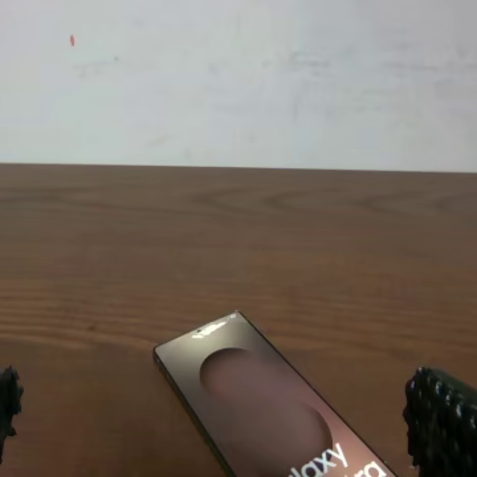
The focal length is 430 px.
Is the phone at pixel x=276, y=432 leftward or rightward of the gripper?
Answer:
Easy: right.
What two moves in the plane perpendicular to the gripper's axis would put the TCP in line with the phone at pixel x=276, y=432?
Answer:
It's 38mm to the right and 144mm down.
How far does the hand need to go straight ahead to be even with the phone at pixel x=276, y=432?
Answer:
Estimated 108mm.
